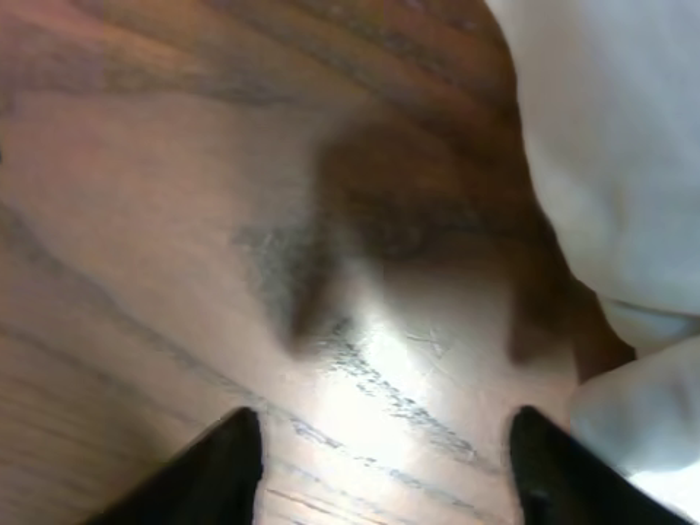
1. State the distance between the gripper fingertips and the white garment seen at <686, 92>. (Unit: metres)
0.09 metres
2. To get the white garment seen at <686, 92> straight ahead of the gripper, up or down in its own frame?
up
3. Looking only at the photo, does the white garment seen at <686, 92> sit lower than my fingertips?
no
